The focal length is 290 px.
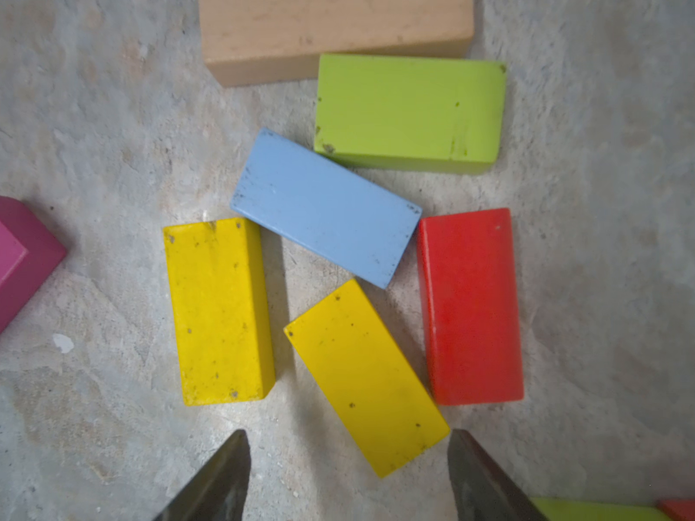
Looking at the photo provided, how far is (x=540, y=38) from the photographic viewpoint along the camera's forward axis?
114 mm

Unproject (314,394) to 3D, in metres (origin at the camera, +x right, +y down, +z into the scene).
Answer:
(-0.013, 0.050, 0.115)

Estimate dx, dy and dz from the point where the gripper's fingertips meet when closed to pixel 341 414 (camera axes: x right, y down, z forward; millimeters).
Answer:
(-3, -5, 7)

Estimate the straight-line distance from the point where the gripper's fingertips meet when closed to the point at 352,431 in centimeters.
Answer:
0.7

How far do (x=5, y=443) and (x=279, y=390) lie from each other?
0.409 feet

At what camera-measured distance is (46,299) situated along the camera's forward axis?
0.402ft

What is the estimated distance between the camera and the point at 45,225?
12.2cm

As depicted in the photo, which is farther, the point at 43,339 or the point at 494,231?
the point at 43,339

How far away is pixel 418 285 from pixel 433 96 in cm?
6.0

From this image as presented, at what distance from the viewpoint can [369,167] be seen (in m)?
0.112

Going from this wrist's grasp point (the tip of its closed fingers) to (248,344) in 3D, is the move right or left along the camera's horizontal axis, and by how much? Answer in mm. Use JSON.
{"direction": "left", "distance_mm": 36}

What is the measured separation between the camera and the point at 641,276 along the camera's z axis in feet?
0.363

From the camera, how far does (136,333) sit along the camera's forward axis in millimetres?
120

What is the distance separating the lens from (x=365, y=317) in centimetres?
9.9

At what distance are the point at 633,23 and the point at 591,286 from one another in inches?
3.62

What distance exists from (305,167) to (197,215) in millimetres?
51

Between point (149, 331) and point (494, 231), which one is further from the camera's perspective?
point (149, 331)

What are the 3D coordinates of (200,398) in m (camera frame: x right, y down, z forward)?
(-0.052, 0.046, 0.103)

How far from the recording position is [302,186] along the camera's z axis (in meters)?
0.101

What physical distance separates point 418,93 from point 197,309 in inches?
4.03

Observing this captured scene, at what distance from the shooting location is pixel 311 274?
116mm

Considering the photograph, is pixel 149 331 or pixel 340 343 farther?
pixel 149 331

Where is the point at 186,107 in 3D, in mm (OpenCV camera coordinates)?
(-64, -56, 119)

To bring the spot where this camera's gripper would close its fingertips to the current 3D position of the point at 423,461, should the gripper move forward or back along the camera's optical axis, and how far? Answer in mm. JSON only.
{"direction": "forward", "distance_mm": 19}

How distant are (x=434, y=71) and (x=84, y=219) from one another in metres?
0.145
